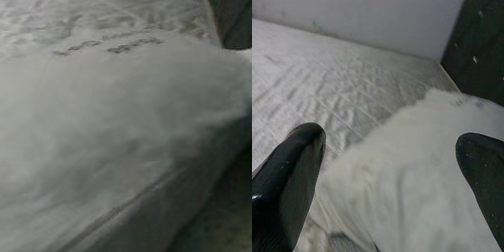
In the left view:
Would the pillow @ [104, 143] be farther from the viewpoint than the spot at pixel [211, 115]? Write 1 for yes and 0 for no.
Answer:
0
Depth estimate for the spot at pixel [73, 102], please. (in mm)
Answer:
about 398 millimetres
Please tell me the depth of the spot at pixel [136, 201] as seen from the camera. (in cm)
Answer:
about 35.1 centimetres
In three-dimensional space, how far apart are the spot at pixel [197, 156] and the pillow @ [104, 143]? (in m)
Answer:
about 0.104 metres
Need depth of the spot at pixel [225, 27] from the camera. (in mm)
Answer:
about 877 millimetres
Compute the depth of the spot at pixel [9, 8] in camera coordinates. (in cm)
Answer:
about 97.9 centimetres
